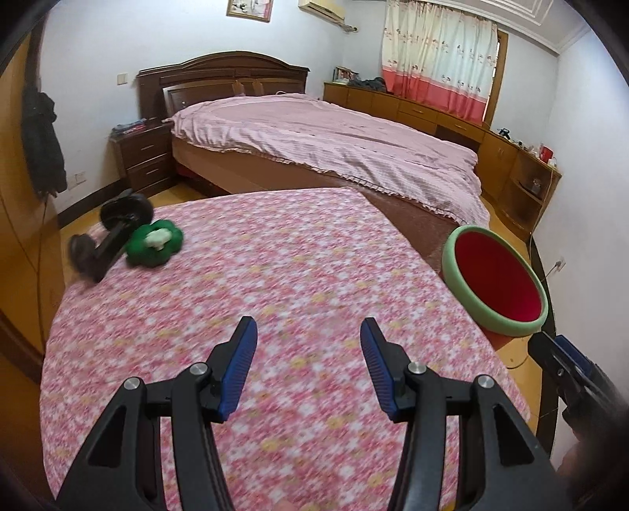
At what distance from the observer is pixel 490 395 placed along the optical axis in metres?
0.055

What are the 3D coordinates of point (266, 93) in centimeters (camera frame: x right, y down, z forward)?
(-47.3, -173.5, 206.0)

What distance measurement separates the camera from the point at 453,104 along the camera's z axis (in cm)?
225.5

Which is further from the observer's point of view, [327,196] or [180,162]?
[180,162]

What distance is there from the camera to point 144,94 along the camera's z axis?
119.0 centimetres

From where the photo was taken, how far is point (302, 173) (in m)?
0.920

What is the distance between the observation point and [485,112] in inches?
81.30

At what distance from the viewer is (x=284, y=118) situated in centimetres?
146.6

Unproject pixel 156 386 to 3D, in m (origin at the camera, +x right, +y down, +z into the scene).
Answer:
(-0.057, 0.046, 0.066)

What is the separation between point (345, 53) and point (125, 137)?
130.32 inches

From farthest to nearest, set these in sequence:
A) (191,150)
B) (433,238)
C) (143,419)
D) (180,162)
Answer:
(180,162) > (191,150) > (433,238) > (143,419)

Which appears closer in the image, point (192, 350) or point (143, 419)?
point (143, 419)

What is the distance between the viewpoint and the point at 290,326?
24.6 cm

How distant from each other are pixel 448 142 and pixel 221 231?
2146mm

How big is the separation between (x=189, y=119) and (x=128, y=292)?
1590mm

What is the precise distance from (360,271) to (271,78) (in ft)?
8.683

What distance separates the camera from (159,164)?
1.386 m
